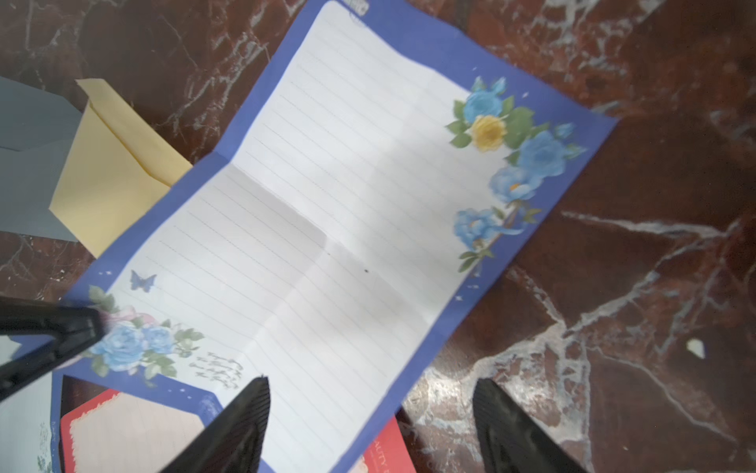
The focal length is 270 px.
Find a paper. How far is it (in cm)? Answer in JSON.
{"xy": [308, 265], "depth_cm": 16.3}
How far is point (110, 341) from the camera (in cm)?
13.3
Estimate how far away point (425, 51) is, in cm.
14.9
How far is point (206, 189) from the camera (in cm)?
15.2
